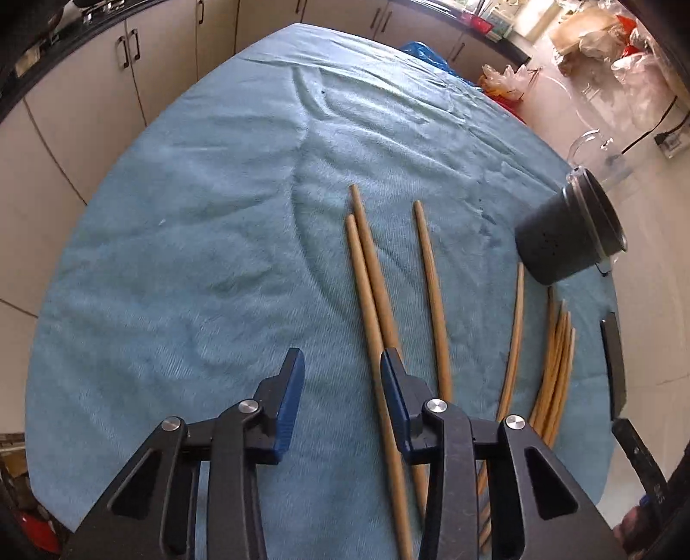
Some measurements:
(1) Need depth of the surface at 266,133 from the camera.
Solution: Depth: 17.4 centimetres.
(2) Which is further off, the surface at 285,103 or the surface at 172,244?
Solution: The surface at 285,103, by depth.
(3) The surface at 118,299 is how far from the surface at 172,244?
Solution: approx 4.6 centimetres
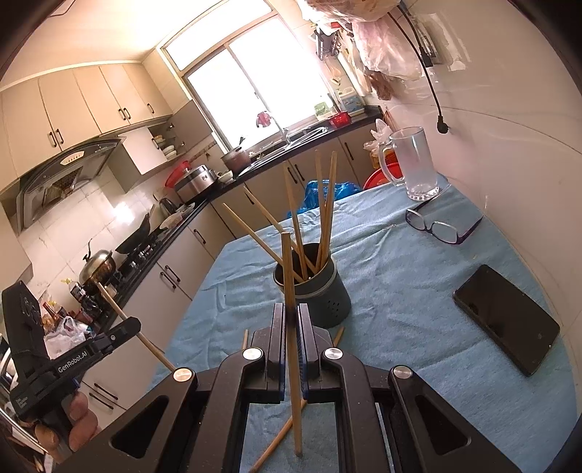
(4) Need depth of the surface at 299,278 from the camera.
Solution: Depth: 30.0 centimetres.
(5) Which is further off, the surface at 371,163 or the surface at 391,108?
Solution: The surface at 371,163, by depth.
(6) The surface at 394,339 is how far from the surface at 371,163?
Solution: approx 136.0 centimetres
